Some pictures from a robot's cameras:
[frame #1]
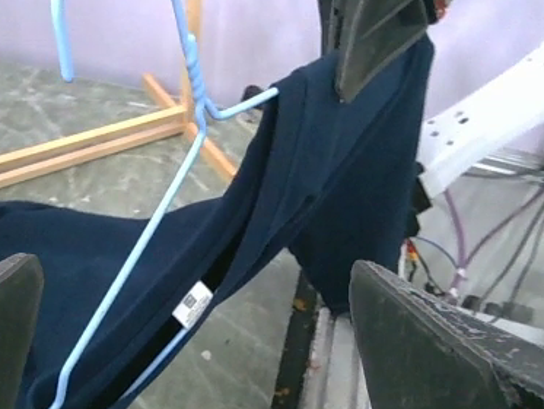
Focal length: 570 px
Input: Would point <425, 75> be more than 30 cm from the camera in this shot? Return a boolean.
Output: True
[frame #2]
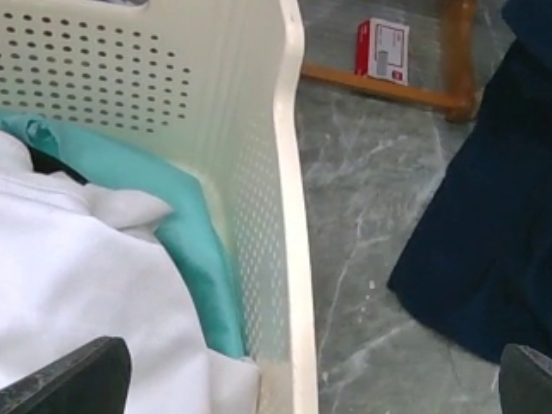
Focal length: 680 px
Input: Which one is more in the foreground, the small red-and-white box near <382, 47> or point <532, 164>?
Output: Point <532, 164>.
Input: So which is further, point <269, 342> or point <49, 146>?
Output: Point <49, 146>.
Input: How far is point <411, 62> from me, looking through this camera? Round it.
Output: About 64 cm.
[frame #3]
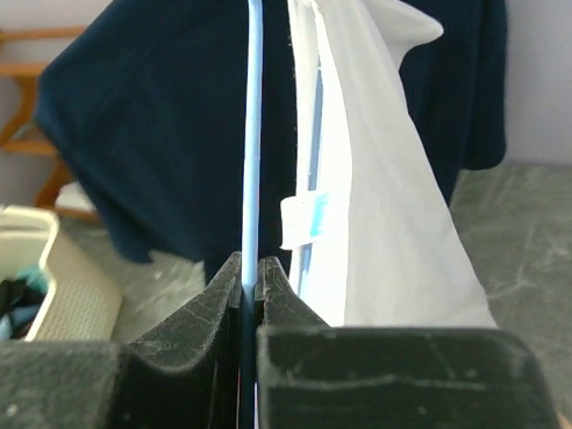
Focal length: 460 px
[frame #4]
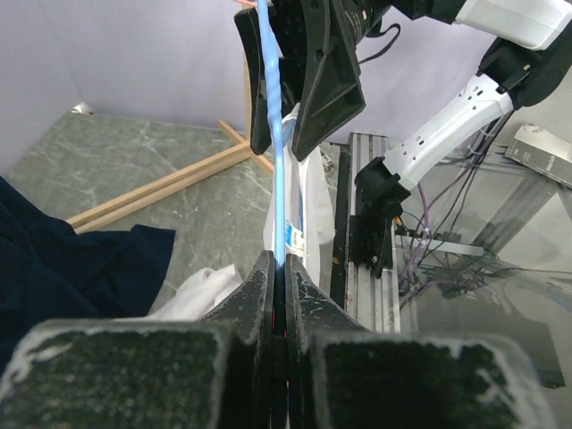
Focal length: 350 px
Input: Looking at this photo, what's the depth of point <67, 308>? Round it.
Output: About 52 cm.
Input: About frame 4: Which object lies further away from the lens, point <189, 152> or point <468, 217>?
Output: Point <468, 217>.
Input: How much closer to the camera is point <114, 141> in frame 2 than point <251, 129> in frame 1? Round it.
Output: 40 cm.
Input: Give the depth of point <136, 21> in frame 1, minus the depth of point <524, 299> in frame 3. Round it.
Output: 29 cm.
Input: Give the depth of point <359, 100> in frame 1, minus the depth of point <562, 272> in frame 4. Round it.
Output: -57 cm.
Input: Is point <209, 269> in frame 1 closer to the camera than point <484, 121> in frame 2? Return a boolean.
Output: True
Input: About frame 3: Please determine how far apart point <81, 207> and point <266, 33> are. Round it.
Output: About 61 cm.
